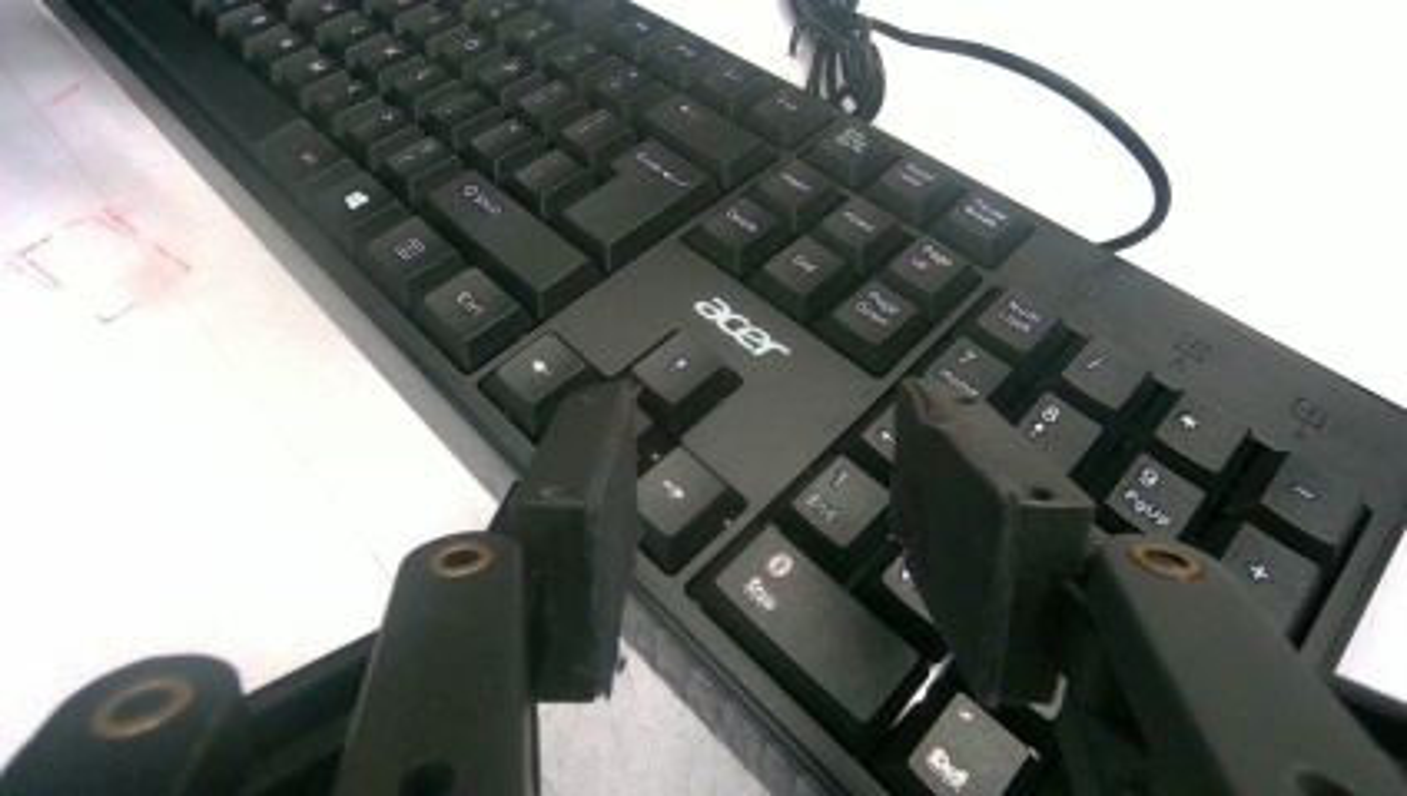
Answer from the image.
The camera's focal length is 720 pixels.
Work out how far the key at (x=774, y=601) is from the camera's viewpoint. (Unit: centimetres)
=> about 11.5 cm
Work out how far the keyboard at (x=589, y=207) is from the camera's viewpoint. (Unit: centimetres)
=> about 16.7 cm
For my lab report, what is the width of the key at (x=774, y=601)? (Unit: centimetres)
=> about 1.7 cm
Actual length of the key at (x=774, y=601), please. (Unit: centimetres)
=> about 3.2 cm
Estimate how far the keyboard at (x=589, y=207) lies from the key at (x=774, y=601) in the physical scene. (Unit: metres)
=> about 0.100 m
